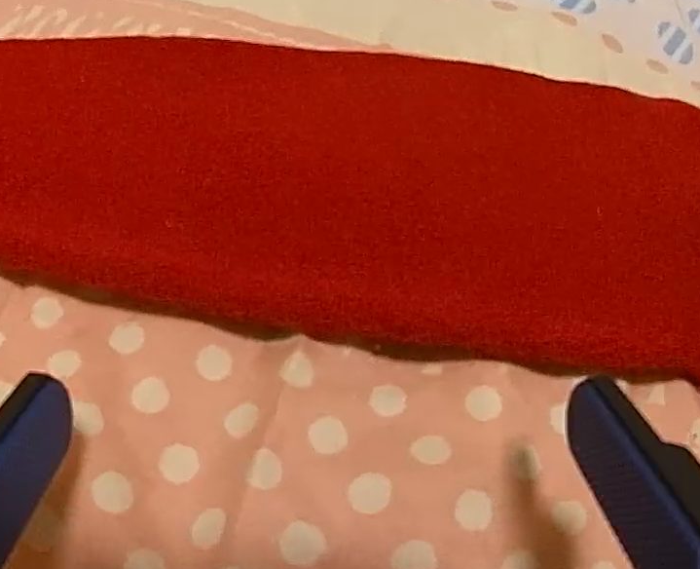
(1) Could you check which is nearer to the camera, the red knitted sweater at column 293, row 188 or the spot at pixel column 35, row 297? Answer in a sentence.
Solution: The spot at pixel column 35, row 297 is closer.
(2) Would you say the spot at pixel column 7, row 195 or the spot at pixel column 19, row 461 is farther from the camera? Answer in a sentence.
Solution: The spot at pixel column 7, row 195 is deeper.
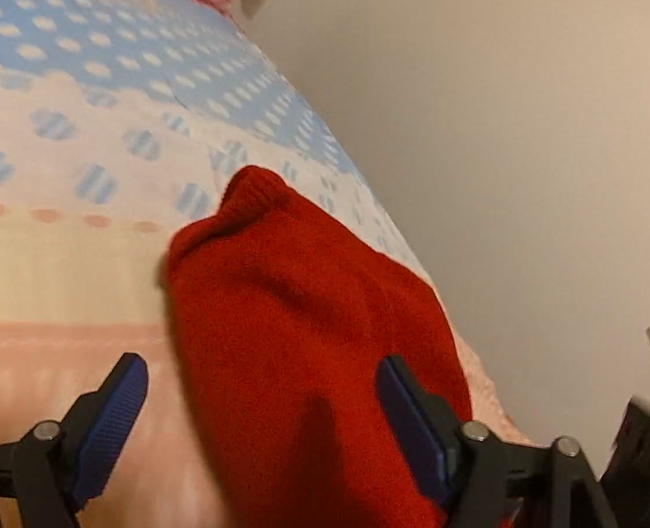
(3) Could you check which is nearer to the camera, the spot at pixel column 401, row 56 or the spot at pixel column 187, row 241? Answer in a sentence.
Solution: The spot at pixel column 187, row 241 is closer.
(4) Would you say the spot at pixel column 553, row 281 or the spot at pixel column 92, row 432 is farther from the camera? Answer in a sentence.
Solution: The spot at pixel column 553, row 281 is deeper.
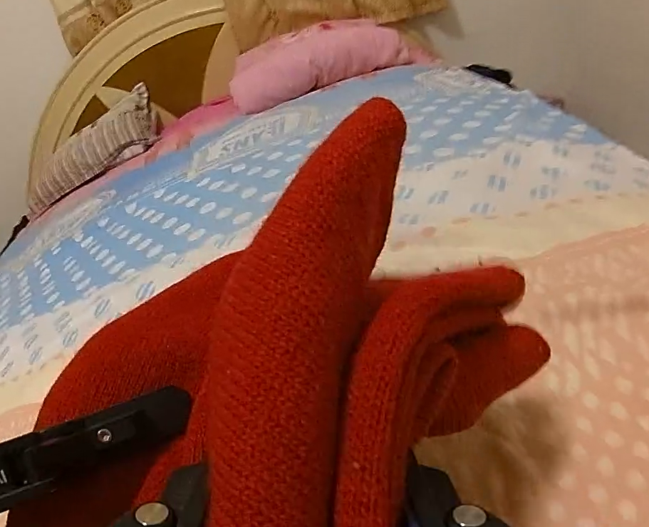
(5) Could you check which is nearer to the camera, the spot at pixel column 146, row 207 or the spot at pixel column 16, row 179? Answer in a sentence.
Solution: The spot at pixel column 146, row 207 is closer.
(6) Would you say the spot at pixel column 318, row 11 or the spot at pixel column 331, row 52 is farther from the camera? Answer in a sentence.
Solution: The spot at pixel column 318, row 11 is deeper.
